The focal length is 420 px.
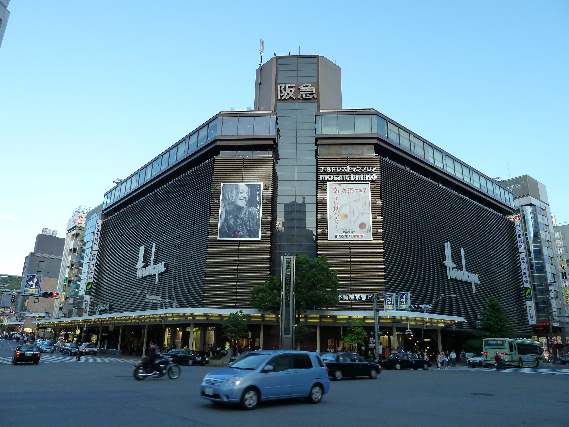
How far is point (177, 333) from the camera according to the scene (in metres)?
51.1

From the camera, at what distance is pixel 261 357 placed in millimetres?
12383

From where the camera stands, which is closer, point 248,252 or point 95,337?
point 248,252

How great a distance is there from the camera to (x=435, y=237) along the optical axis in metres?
55.7

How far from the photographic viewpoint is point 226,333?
41.4 meters

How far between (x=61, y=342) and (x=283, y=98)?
45287 millimetres

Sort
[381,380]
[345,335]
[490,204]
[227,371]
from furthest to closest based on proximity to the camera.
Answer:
[490,204] → [345,335] → [381,380] → [227,371]

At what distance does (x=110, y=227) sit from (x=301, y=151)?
38436 millimetres

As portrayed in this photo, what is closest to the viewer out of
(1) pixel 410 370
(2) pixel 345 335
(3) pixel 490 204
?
(1) pixel 410 370

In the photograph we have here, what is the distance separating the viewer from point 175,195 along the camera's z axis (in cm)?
5775

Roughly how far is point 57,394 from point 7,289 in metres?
21.4

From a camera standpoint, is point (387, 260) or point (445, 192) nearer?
point (387, 260)

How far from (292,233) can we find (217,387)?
131ft

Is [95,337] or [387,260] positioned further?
[95,337]

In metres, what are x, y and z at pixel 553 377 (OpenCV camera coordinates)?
(17.41, 10.65, 27.53)

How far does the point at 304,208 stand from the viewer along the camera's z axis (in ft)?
170

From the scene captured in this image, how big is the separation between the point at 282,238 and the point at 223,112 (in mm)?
17549

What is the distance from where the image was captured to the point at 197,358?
3681cm

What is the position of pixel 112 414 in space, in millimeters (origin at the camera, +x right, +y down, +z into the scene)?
(-4186, 4887, 10312)

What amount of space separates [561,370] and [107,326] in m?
60.5

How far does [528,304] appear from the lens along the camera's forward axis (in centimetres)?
7275

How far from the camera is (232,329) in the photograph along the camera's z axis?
41219mm

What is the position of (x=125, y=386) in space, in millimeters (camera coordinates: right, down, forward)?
(-6214, 6776, 16609)
